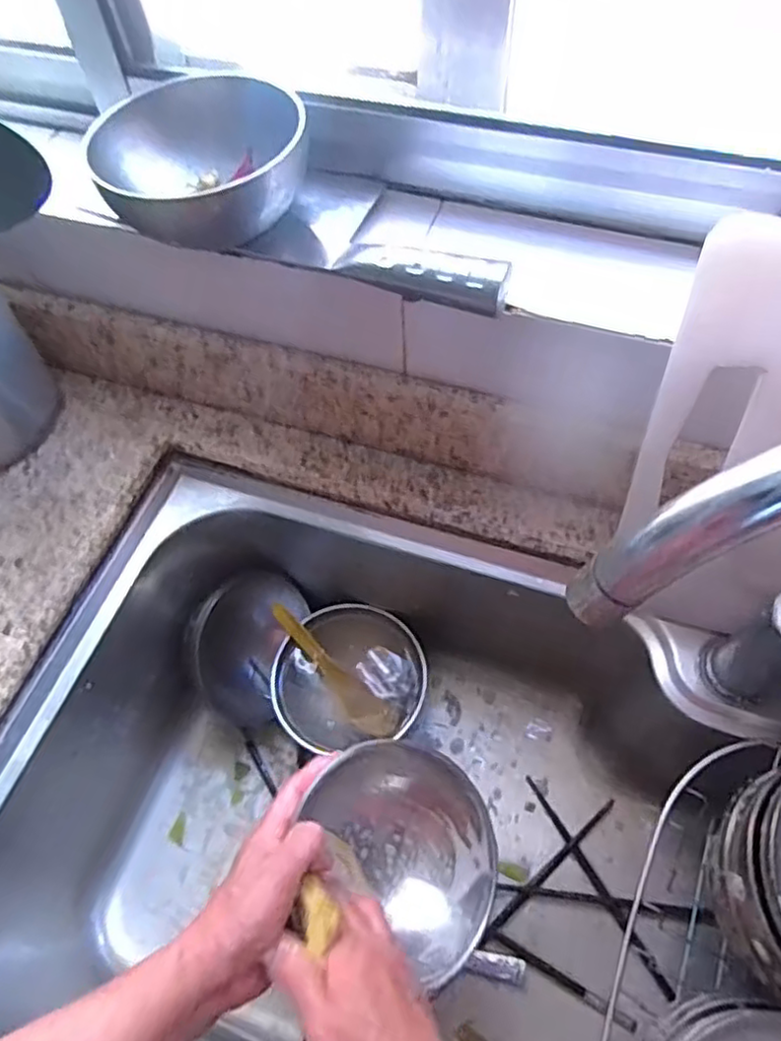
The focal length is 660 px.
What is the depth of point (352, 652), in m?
0.62
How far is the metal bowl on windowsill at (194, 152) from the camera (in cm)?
42.7
